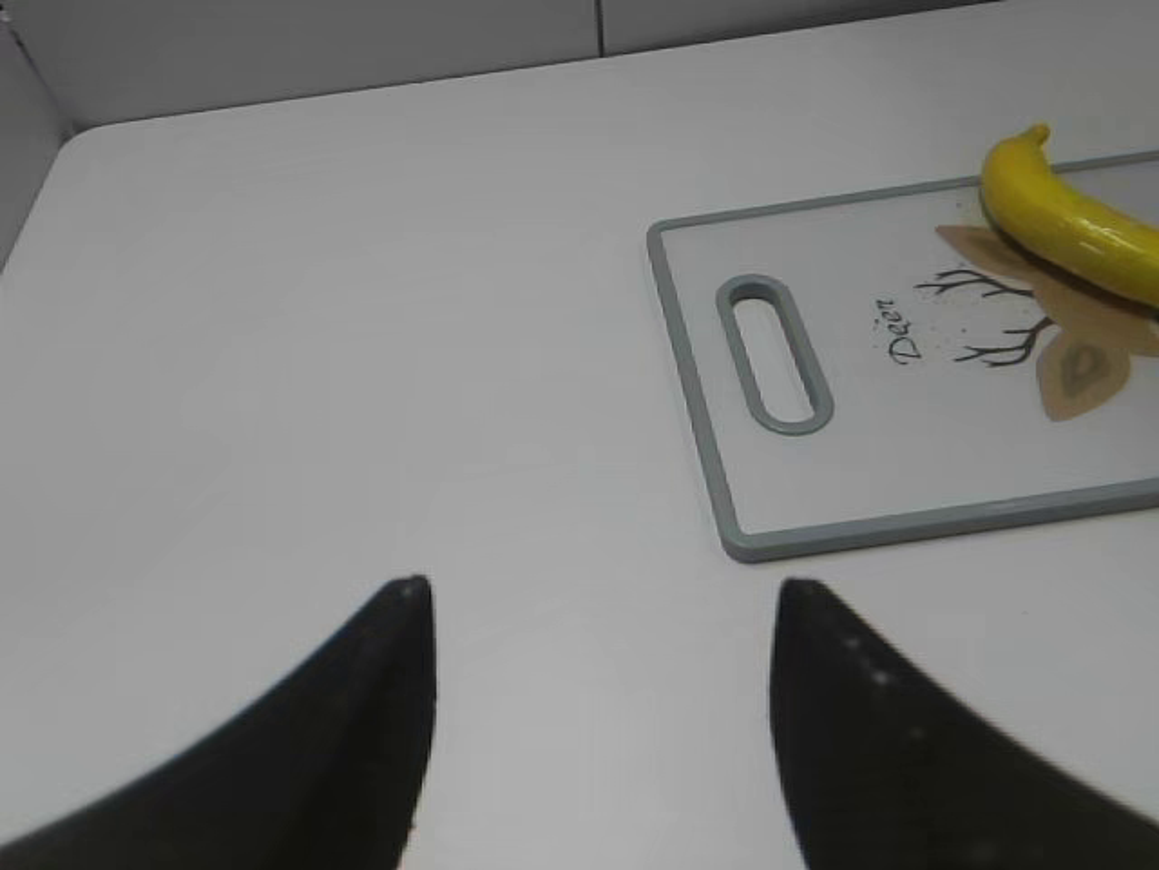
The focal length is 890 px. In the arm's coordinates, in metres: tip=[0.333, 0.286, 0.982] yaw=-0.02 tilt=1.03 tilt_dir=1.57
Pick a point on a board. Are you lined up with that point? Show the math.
Board: pixel (687, 363)
Going straight down, the gripper lands: below the image
Offset right in the image ≈ 0.038 m
Offset up in the image ≈ 0.245 m
Image right, in the arm's axes = (cos(yaw), sin(yaw)) = (cos(-0.02), sin(-0.02)) = (1.000, -0.020)
Image up, in the arm's axes = (-sin(yaw), cos(yaw)) = (0.020, 1.000)
Move = offset right · image right + offset up · image up = 0.038 · (1.000, -0.020) + 0.245 · (0.020, 1.000) = (0.043, 0.244) m
Goal = tip + move = (0.333, 0.286) + (0.043, 0.244) = (0.376, 0.530) m
Length of the move = √(0.043² + 0.244²) = 0.248 m
Lined up (within 0.02 m)? 0.248 ≥ 0.02, so no
